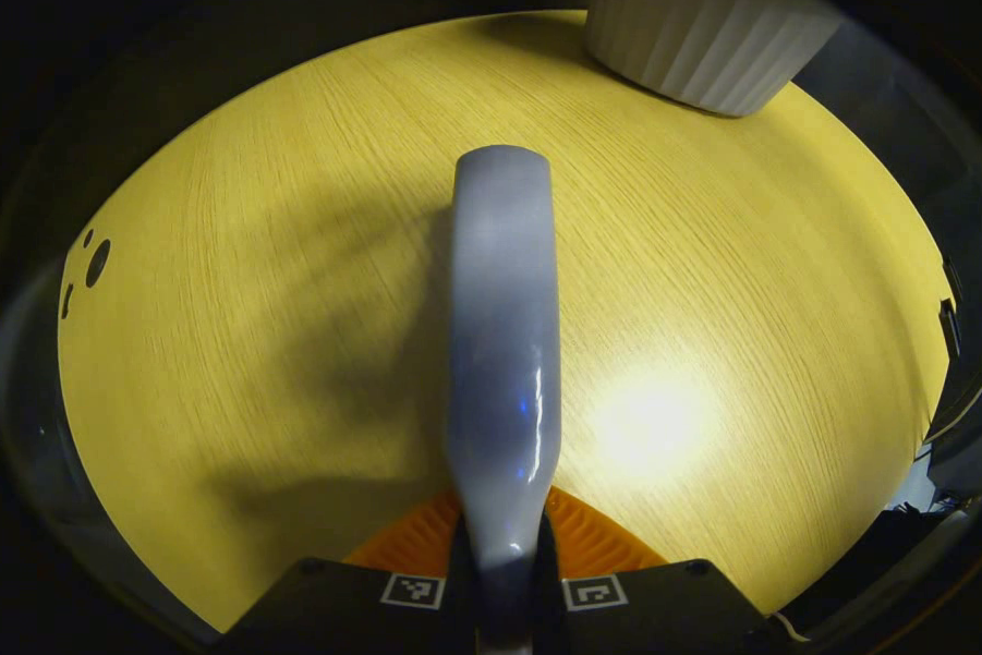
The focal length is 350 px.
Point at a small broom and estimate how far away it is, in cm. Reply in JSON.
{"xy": [502, 350], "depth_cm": 10.3}
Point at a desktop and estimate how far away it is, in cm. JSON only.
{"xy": [246, 317], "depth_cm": 15.3}
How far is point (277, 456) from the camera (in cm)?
14.2
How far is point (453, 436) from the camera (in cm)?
10.3
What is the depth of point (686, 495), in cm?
14.3
